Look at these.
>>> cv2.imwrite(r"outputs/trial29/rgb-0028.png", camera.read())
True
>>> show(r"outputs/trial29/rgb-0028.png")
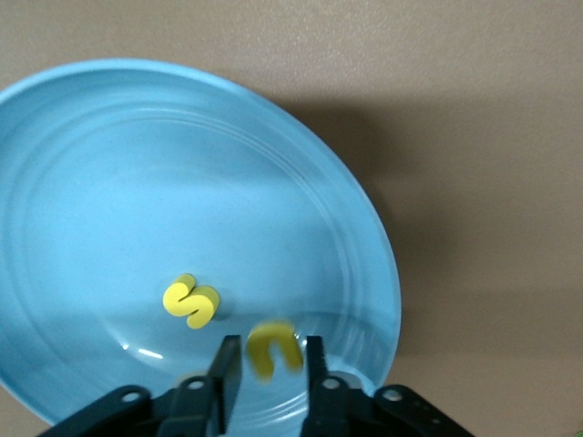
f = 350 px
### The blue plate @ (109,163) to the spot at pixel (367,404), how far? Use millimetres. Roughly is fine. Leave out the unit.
135

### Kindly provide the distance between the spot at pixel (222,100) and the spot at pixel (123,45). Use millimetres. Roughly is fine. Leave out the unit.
52

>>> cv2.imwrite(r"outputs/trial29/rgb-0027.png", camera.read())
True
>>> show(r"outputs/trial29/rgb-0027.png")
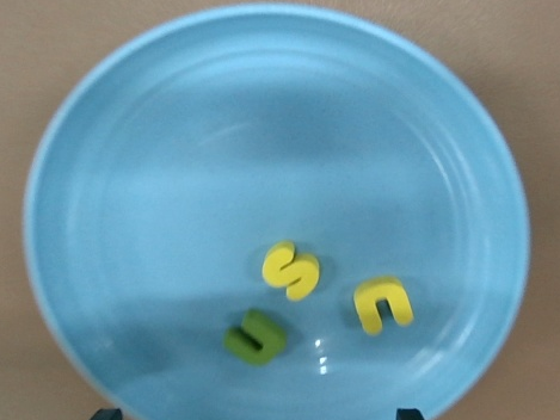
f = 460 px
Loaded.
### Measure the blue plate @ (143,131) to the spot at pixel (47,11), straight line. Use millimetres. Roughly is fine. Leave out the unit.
57

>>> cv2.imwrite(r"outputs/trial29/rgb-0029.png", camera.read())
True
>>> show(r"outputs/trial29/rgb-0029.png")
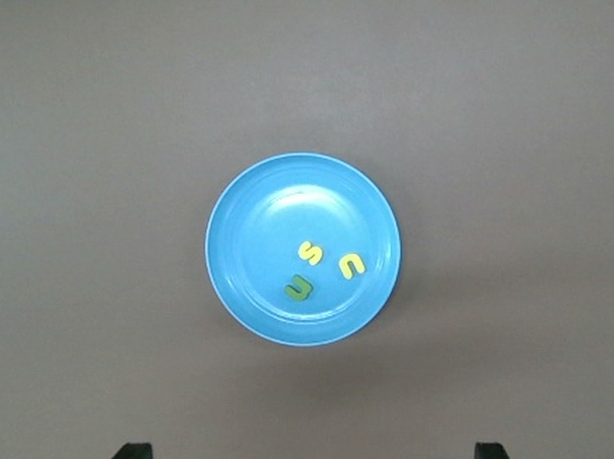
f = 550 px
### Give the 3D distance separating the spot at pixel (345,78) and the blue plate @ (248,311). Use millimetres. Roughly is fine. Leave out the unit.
261

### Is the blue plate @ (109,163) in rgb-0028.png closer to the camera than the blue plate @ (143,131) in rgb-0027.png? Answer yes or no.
yes

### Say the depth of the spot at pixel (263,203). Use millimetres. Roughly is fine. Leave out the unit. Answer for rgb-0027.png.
195

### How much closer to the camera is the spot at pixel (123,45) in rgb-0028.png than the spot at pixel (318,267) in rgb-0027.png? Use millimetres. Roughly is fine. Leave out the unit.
59

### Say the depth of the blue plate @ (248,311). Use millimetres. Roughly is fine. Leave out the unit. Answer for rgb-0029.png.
574

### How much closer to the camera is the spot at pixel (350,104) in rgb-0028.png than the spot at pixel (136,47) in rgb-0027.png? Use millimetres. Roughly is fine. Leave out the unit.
26

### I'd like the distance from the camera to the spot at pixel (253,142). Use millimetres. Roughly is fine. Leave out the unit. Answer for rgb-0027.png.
187

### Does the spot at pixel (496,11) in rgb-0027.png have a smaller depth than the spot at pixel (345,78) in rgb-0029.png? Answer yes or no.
yes

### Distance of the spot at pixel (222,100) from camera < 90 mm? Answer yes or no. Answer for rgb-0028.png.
no

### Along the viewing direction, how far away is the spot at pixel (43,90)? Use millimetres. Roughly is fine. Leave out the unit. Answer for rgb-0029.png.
596

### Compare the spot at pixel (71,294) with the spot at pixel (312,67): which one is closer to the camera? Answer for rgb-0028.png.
spot at pixel (312,67)

